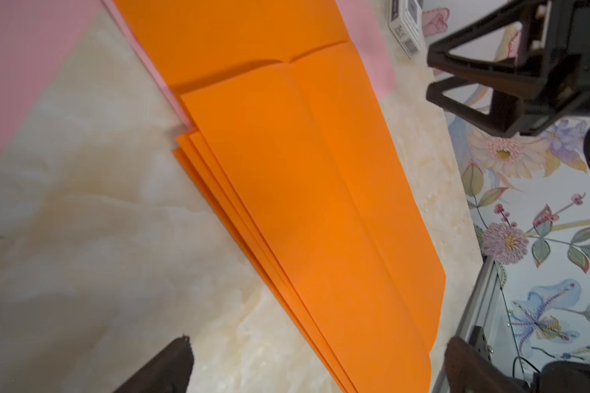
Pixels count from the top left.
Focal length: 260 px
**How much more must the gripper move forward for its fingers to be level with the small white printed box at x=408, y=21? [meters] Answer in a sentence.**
To be level with the small white printed box at x=408, y=21, the gripper must still advance 0.372m.

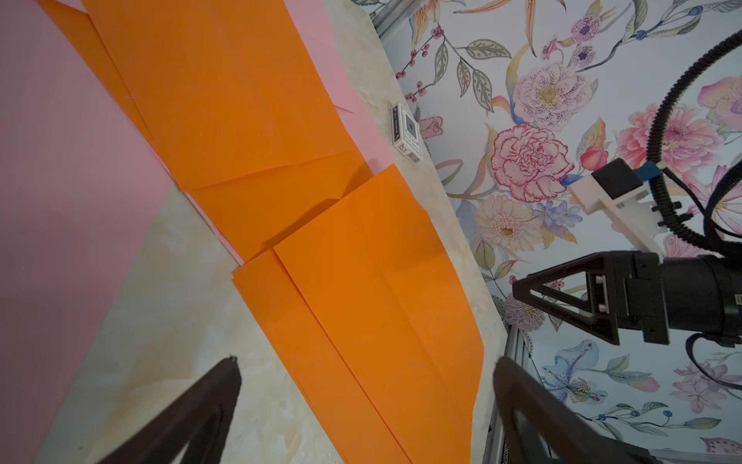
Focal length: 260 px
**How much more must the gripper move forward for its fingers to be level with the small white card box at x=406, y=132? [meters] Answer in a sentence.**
To be level with the small white card box at x=406, y=132, the gripper must still advance 0.402m.

